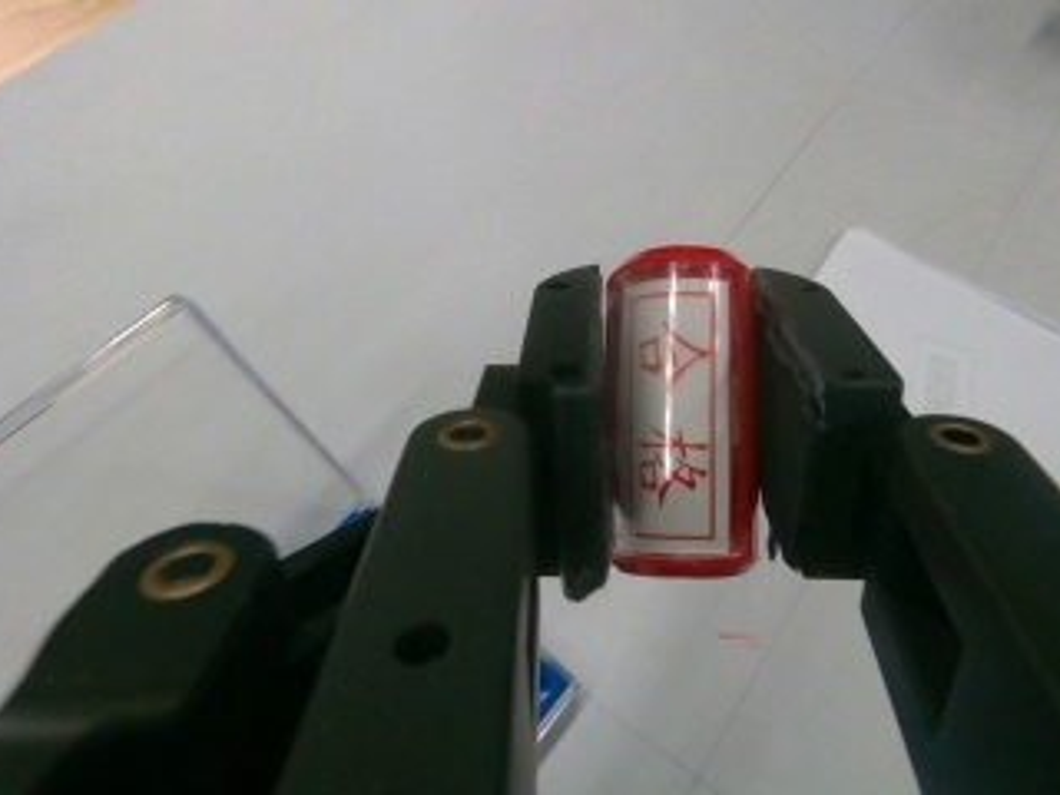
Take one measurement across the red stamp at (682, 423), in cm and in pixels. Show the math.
Real size ~ 4.7 cm
Opposite edges: (682, 246), (682, 574)
Size in the image = 574 - 246 = 328 px
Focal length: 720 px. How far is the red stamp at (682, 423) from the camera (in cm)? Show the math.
Depth = focal length * real size / size in the image = 720 * 4.7 / 328 = 10.3 cm
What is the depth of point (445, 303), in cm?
27.0
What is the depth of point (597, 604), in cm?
22.3
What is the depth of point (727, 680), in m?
0.216
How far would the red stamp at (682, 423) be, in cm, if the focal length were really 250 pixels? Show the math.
Depth = focal length * real size / size in the image = 250 * 4.7 / 328 = 3.6 cm
